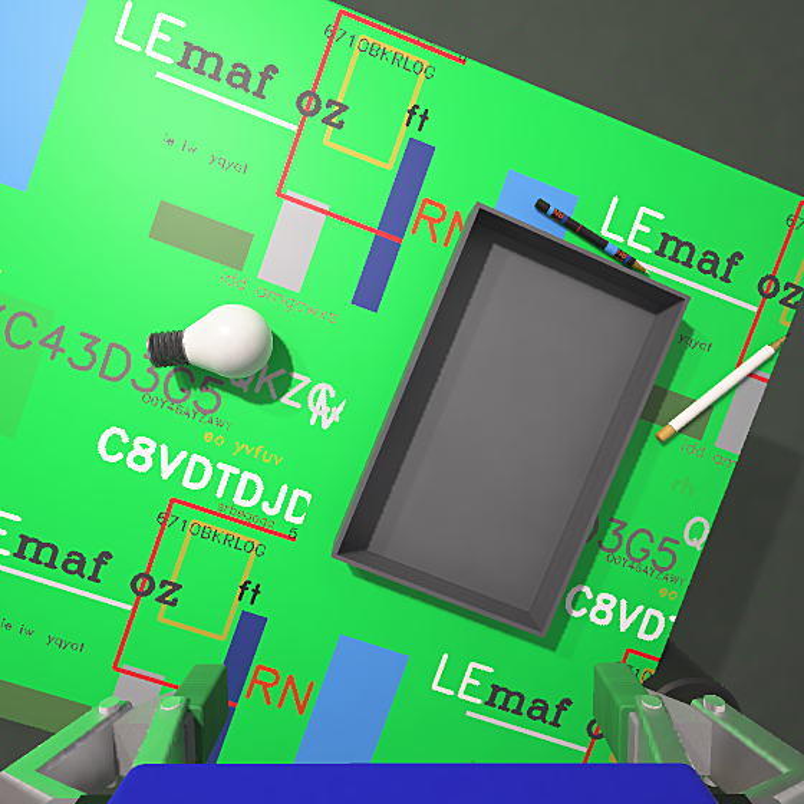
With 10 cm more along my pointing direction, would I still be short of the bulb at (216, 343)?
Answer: yep
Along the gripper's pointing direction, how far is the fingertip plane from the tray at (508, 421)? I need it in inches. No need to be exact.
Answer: 11 in
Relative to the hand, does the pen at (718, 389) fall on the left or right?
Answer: right
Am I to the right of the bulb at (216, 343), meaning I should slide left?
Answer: yep
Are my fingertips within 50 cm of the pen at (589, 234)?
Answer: yep
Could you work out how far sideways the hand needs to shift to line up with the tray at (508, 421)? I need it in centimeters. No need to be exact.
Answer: 8 cm to the right
